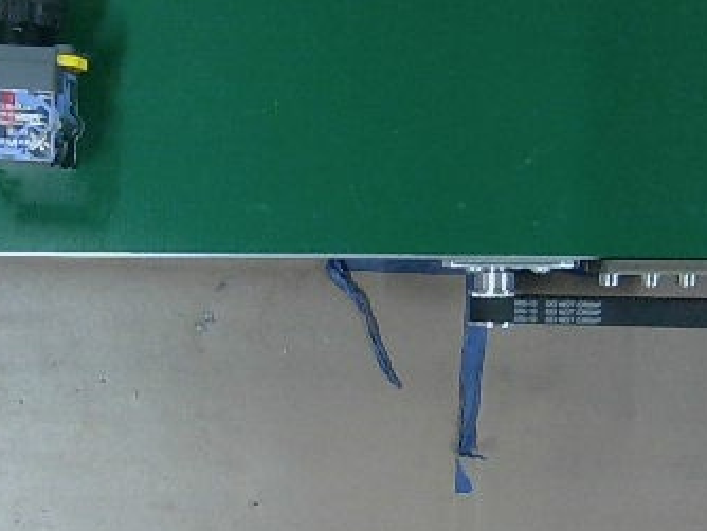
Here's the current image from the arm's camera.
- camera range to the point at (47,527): 43.0 cm.
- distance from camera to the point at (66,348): 42.7 cm.
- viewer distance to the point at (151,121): 35.4 cm.
